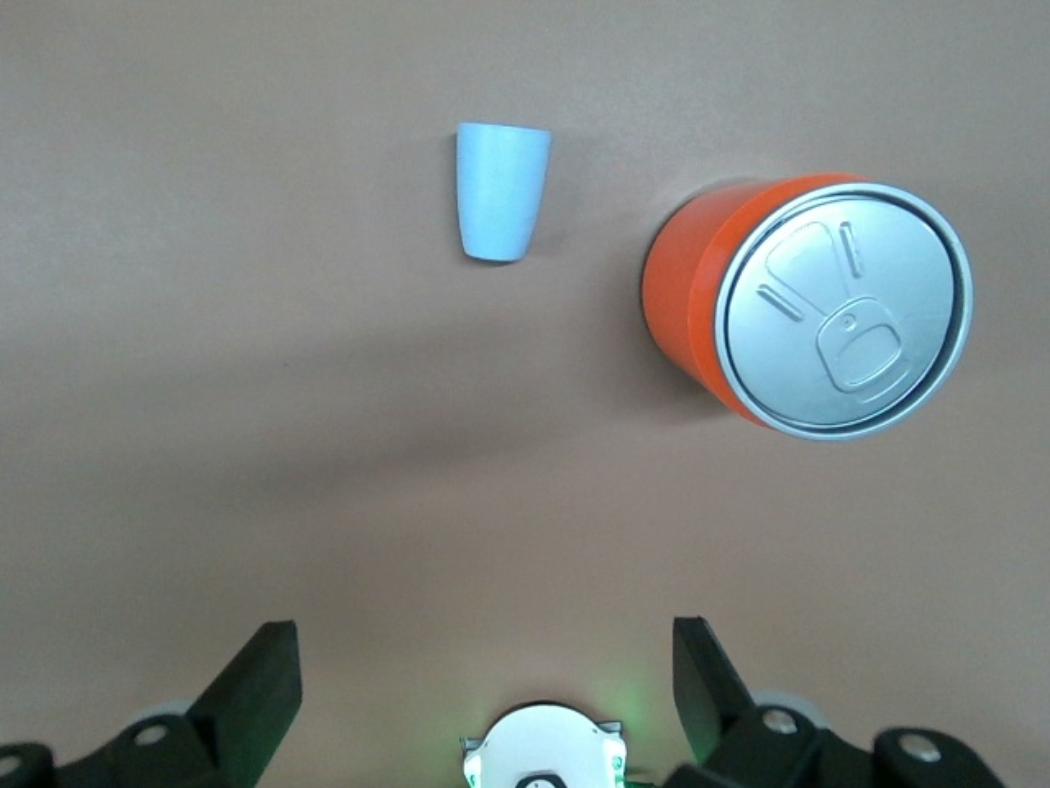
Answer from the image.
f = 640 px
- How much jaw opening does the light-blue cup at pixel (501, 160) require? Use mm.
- roughly 70 millimetres
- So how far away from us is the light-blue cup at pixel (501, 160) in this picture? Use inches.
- It's roughly 19.9 inches from the lens.
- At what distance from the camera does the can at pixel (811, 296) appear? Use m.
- That's 0.394 metres.
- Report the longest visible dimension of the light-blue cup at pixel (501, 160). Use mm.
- Roughly 110 millimetres at its longest.
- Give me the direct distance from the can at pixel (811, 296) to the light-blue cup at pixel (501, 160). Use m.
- Around 0.259 metres, point to point.
